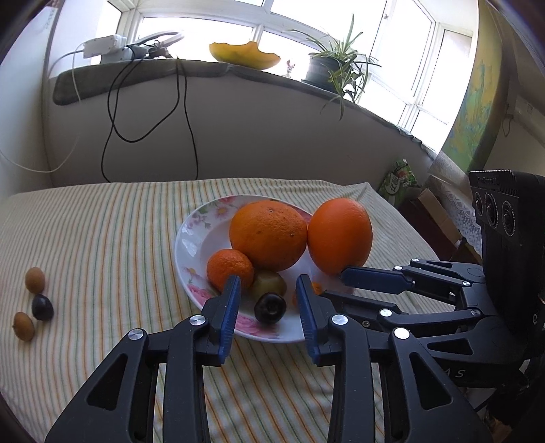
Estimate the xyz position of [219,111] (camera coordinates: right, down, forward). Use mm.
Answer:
(-111, -260, 411)

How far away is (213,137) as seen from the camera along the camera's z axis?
1.475 ft

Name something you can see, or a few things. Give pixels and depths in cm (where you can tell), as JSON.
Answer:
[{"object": "green-yellow round fruit", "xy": [268, 283], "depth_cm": 16.6}, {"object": "little bumpy mandarin", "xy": [230, 270]}, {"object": "small dark round fruit", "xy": [270, 307], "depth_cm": 13.9}, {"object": "big egg-shaped orange", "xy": [339, 235], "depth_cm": 16.8}]

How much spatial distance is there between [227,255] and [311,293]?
8.0cm

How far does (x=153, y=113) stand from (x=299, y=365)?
48.8 centimetres

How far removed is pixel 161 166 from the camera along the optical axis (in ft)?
1.444

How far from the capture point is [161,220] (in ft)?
0.741

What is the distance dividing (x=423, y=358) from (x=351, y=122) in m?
0.651

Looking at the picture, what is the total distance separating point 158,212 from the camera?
0.234 meters

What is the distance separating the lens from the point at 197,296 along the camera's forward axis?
0.455 ft

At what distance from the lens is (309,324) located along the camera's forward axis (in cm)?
8.0

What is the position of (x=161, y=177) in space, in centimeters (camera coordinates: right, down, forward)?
(-26.1, -12.2, 45.8)

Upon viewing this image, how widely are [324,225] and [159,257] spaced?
16.1cm

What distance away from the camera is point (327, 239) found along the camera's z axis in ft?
0.567

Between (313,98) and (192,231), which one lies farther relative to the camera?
(313,98)

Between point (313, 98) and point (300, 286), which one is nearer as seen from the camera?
point (300, 286)

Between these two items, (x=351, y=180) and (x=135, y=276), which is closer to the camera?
(x=135, y=276)

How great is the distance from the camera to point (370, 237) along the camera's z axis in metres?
0.176
